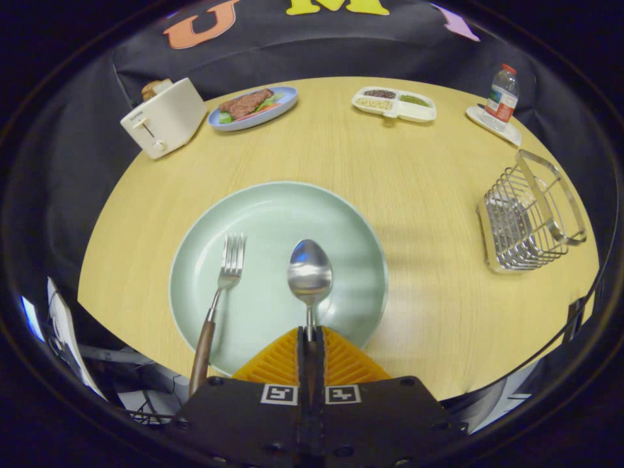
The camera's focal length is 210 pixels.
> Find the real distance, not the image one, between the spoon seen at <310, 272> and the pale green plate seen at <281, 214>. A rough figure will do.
Around 8 cm.
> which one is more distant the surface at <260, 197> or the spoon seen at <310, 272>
It would be the surface at <260, 197>.
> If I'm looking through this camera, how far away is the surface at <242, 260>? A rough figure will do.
Close to 20 cm.
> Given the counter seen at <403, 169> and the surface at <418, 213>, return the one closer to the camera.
The surface at <418, 213> is the nearer one.
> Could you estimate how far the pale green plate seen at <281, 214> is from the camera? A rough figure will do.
Maybe 21 cm.
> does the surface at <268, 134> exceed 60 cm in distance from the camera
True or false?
False.
